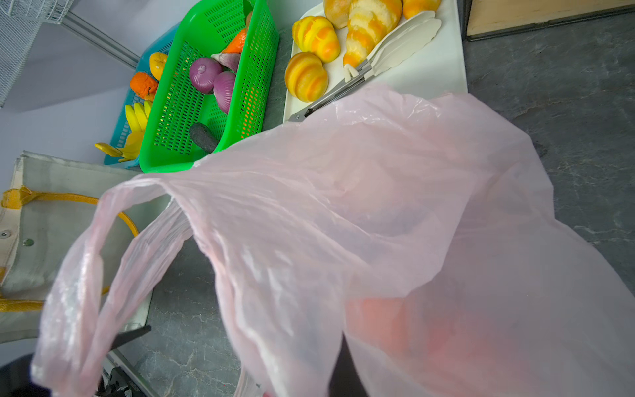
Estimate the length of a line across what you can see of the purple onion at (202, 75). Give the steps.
Actual size: about 7.0 cm
Edge pixels: (196, 88), (211, 59)
Size in pixels = sqrt((211 - 196)^2 + (88 - 59)^2) = 33 px
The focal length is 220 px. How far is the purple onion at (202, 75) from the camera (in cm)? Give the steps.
Depth = focal length * actual size / size in pixels = 220 * 7.0 / 33 = 46.7 cm
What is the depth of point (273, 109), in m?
0.434
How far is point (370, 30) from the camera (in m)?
0.310
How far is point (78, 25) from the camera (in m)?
0.591
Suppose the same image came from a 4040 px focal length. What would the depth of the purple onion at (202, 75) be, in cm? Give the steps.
Depth = focal length * actual size / size in pixels = 4040 * 7.0 / 33 = 857.0 cm
